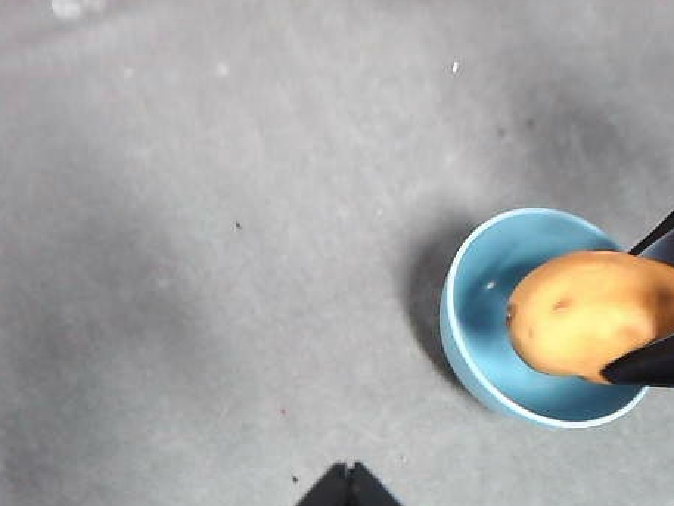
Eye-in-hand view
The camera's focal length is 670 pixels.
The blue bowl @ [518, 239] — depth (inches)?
Approx. 14.6 in
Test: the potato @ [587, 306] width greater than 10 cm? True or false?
False
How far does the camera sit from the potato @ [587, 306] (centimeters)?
Approx. 28.0 cm
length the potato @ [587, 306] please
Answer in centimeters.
Approx. 7.0 cm
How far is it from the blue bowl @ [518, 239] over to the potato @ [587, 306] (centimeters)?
Approx. 10.2 cm
